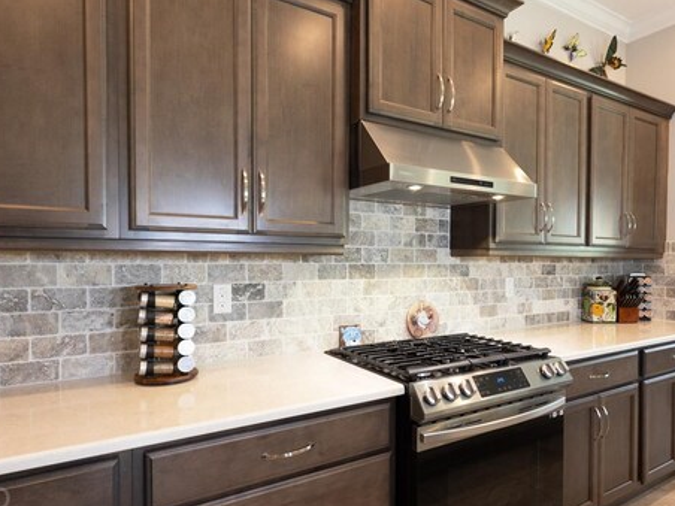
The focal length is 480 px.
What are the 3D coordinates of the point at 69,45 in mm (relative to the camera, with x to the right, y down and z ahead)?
(-779, -608, 1513)

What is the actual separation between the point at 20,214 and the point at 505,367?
170 cm

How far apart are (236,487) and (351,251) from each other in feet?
3.97

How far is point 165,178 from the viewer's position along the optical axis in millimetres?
1636

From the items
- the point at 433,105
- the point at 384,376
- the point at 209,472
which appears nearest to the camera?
the point at 209,472

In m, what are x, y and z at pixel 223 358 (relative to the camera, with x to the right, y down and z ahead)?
(-0.47, 0.44, 2.02)

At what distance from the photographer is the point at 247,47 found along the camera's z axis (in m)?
1.77

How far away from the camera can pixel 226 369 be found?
1.91 m

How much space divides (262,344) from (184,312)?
478 millimetres

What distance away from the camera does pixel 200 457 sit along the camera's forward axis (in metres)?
1.32

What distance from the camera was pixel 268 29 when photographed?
1.81 m

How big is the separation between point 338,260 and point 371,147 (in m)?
0.61

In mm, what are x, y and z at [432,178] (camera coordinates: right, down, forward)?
(384, -298, 1888)

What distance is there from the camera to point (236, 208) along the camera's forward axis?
5.74 feet

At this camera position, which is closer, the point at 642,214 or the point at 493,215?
the point at 493,215

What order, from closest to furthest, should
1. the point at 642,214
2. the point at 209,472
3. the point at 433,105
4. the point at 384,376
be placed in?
the point at 209,472, the point at 384,376, the point at 433,105, the point at 642,214

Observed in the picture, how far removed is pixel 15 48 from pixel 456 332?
221cm

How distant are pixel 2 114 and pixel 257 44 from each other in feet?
2.68

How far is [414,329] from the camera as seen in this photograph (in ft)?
8.05

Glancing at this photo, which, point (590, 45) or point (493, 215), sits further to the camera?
point (590, 45)

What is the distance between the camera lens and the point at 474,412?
170cm

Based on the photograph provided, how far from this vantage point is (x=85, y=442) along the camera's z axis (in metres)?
1.21
